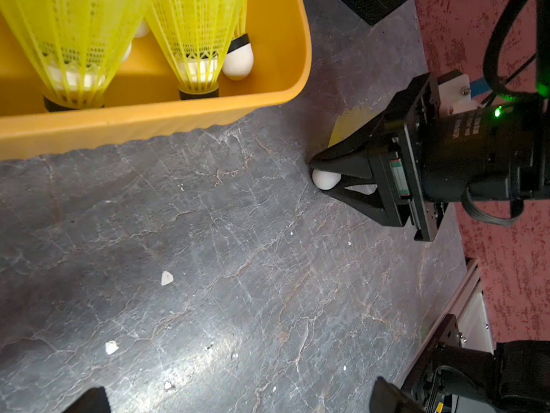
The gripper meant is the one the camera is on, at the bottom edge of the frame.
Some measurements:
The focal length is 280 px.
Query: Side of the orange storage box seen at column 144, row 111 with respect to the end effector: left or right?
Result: left
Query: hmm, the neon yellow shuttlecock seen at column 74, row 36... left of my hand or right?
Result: left
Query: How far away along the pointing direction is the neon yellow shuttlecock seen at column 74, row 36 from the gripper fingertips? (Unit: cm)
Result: approximately 6.1cm
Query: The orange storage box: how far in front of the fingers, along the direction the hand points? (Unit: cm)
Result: approximately 5.9cm
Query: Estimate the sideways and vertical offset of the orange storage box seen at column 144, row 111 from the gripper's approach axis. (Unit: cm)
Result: left by 3.9cm, then up by 8.2cm
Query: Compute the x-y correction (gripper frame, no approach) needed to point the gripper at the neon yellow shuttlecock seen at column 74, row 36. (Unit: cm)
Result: left by 6.2cm, then up by 10.6cm
